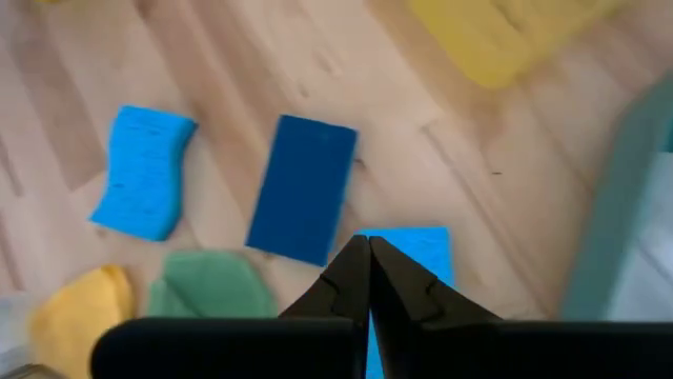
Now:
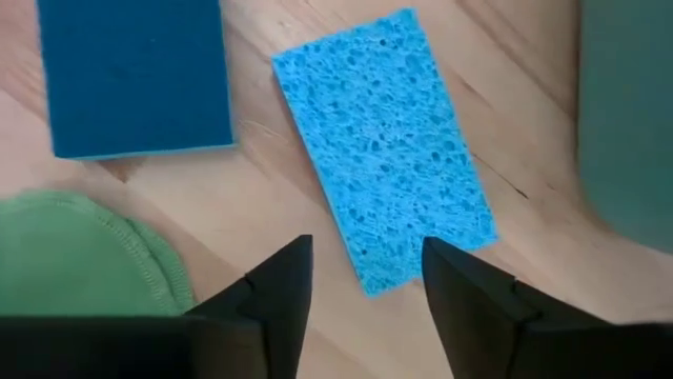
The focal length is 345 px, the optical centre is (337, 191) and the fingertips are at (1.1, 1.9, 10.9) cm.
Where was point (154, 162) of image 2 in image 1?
[283, 259]
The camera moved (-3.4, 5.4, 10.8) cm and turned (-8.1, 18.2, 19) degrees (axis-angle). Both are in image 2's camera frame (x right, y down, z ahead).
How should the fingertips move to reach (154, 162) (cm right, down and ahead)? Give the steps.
In image 1: (283, 259)
Lens distortion: small
Corrected for the turn = (283, 259) rotated by (8.1, -18.2, -19) degrees = (185, 248)
Disparity in y = 248 − 162 = 86 px
Pixels from centre = 248 − 191 = 57 px
Depth = (focal length × move down − pixels from centre × move ahead) / disparity = (345 × 5.4 − 57 × 10.8) / 86 = (1863 − 615.6) / 86 = 1247.4 / 86 = 14.5 cm
Right of the camera = (x − centre x) × depth / focal length = (154 − 337) × 14.5 / 345 = -7.7 cm
Down from the camera = (y − centre y) × depth / focal length = (162 − 191) × 14.5 / 345 = -1.2 cm
From the fingertips = (right, down, depth) − fingertips = (-7.7, -1.2, 14.5) − (1.1, 1.9, 10.9) = (-8.8, -3.1, 3.6) cm
Between the fingers? no
